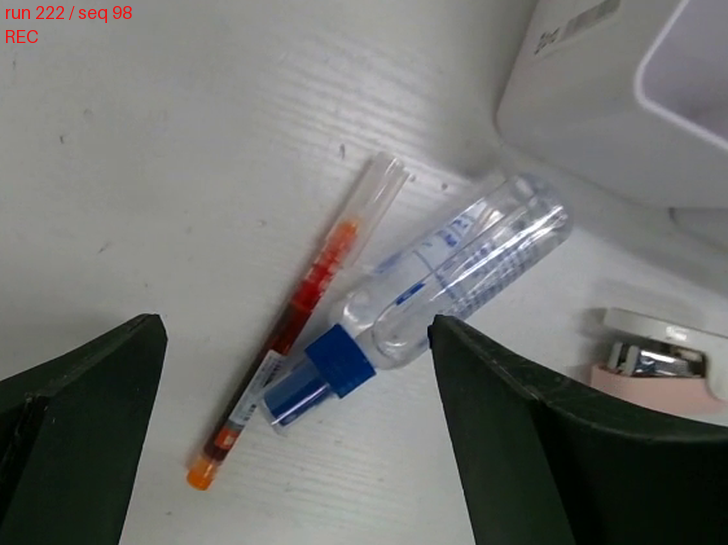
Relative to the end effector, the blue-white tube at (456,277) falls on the right.
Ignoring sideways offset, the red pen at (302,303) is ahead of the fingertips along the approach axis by 0.03 meters.
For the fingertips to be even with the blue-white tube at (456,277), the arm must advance 0.03 meters.
